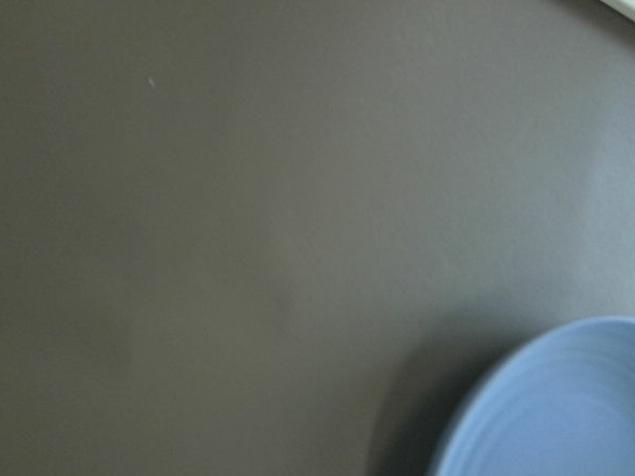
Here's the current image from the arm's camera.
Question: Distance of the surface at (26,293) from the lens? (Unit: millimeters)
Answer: I'd say 190 mm.

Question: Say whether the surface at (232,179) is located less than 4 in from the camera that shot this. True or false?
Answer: false

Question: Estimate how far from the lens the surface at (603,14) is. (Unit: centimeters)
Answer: 29.5 cm, roughly.

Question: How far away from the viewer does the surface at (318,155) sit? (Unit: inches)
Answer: Approximately 9.2 in.

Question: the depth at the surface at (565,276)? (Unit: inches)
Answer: 10.9 in, roughly.

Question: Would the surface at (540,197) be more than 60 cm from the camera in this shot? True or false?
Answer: false

